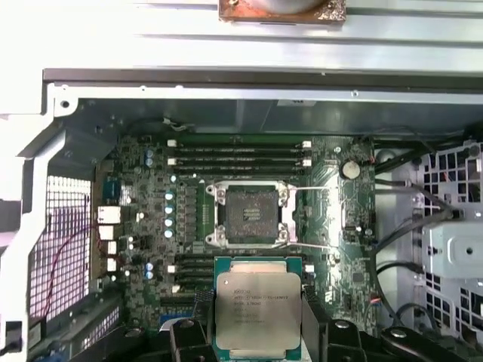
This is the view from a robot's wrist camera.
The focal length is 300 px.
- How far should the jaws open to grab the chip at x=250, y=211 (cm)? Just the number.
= 5.8
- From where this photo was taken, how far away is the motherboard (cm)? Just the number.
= 33.8
